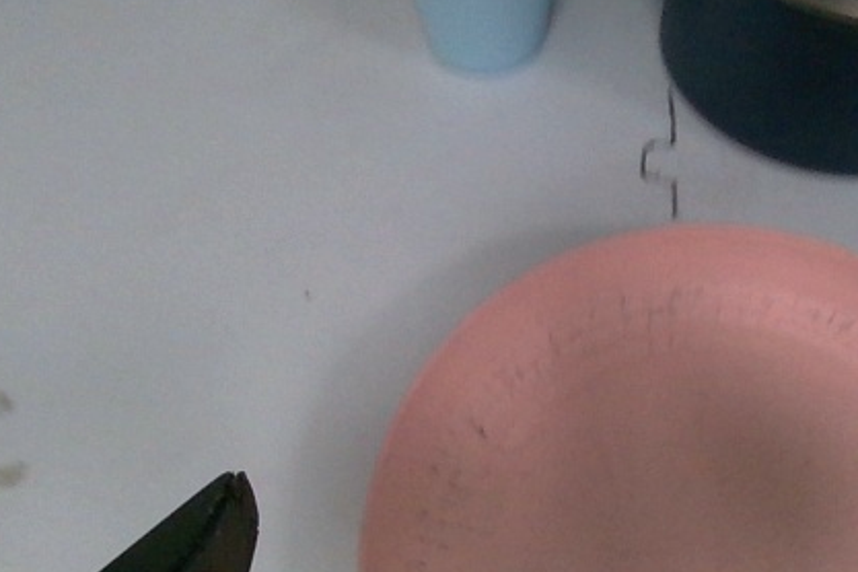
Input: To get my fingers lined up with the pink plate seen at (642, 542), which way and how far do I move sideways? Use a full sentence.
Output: The horizontal offset in the image from the tool tip to the pink plate is 39 millimeters right.
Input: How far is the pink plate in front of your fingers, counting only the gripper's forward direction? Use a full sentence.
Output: The along-axis distance from the fingertips to the pink plate works out to 117 millimeters.
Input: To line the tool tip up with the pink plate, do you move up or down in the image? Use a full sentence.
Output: In the gripper's camera frame, the direction toward the pink plate is down.
